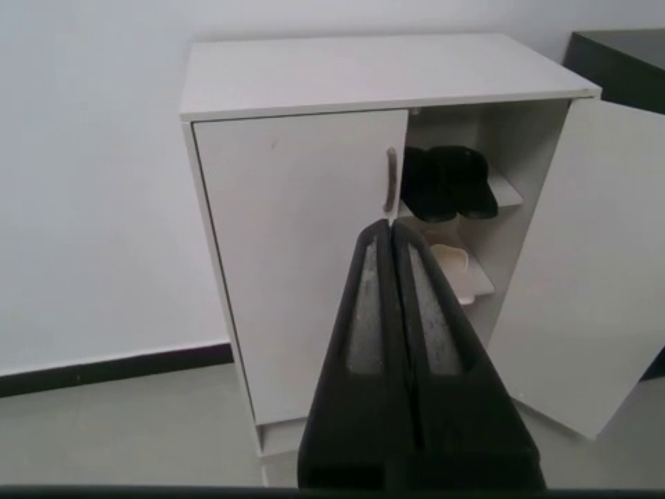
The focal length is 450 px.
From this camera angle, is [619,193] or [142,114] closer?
[619,193]

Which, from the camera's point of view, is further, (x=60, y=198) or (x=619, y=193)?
(x=60, y=198)

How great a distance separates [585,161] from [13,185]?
83.8 centimetres

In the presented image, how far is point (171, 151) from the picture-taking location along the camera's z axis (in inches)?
29.47

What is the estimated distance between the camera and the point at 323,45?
63.9 centimetres

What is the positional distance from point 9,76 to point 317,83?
0.451 meters

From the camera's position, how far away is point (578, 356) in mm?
717

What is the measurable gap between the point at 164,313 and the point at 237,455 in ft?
1.070

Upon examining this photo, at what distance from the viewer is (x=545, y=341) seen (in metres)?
0.741

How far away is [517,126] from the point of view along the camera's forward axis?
0.680 meters

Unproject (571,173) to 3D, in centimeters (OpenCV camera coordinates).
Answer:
(31.1, -9.8, 57.9)

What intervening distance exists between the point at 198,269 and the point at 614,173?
72.1cm

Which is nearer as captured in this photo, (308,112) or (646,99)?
(308,112)

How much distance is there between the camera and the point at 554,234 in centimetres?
63.7

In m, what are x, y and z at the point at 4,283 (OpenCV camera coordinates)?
(-0.591, 0.062, 0.849)

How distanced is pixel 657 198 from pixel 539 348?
1.055ft

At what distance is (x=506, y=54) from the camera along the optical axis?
2.014 ft

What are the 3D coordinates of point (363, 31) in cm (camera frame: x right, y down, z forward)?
(4.7, -32.6, 68.5)

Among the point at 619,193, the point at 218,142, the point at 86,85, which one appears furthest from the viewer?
the point at 86,85

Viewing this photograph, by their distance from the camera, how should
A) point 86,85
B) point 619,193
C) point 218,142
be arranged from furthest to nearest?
point 86,85
point 619,193
point 218,142

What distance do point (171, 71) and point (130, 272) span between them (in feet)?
1.297

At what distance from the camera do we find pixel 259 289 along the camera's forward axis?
1.991 feet

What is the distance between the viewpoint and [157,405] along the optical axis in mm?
1009
